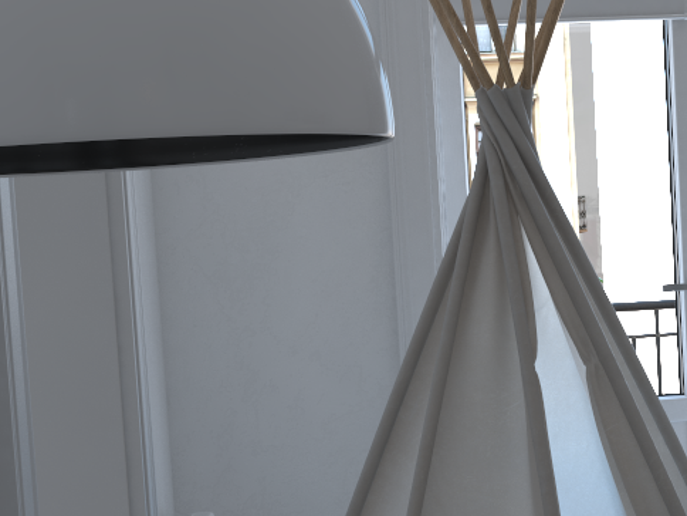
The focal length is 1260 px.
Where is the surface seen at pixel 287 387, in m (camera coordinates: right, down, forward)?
(-0.12, 0.28, 2.76)

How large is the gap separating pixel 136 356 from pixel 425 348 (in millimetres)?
489

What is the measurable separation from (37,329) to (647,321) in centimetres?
154

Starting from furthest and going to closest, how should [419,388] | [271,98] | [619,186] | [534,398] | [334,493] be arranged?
1. [619,186]
2. [334,493]
3. [419,388]
4. [534,398]
5. [271,98]

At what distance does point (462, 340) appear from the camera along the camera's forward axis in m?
2.05

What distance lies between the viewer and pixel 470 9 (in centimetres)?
224

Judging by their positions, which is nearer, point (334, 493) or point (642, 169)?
point (334, 493)

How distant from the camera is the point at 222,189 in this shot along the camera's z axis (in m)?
2.77

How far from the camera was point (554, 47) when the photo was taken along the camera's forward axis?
2.94m

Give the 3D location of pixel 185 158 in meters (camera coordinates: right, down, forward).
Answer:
(-0.06, -0.04, 0.52)

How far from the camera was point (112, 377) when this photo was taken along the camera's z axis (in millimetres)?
1934

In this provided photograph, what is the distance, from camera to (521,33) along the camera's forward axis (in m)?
2.94

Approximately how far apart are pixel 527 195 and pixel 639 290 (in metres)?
0.97

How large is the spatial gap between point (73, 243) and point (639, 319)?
1488mm

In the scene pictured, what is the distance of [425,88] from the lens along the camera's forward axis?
275 centimetres

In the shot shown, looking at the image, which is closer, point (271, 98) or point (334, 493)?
point (271, 98)

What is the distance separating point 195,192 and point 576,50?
3.09 feet

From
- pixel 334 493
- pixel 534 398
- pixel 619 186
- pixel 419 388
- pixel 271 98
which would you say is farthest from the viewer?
pixel 619 186

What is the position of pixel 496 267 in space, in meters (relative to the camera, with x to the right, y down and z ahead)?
(0.25, 0.02, 2.07)

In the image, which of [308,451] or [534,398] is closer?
[534,398]

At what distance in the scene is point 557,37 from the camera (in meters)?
2.94

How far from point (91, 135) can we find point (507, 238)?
1.72m

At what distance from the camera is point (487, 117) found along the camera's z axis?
2.11 meters
